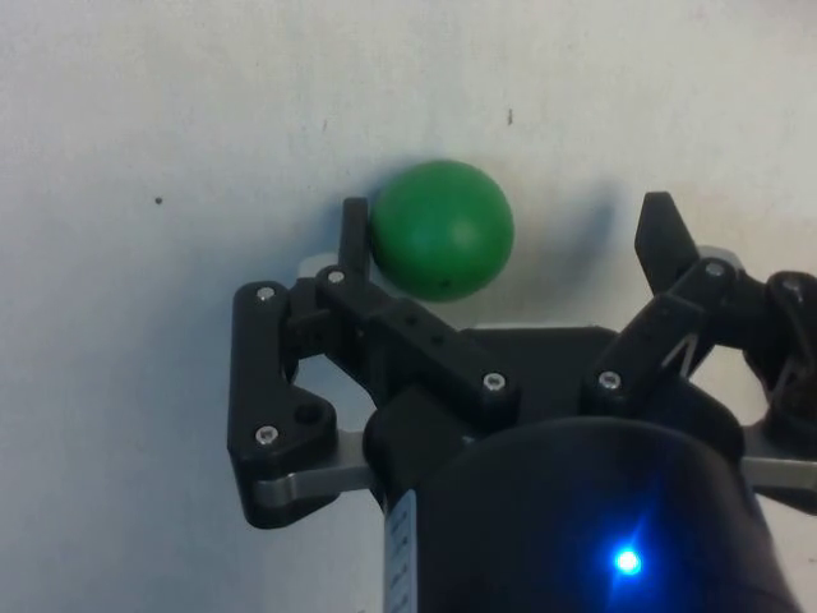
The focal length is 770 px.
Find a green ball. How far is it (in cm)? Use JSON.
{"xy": [441, 217], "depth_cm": 21.2}
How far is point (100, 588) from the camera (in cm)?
34.2
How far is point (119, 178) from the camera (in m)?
0.240
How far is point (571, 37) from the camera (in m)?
0.230
